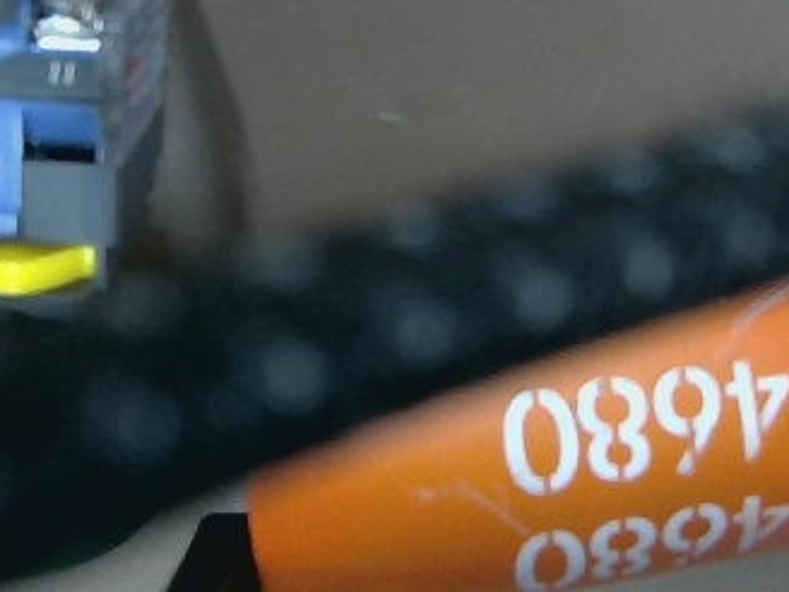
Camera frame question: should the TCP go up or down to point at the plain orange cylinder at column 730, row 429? It has to go up to point at the plain orange cylinder at column 730, row 429.
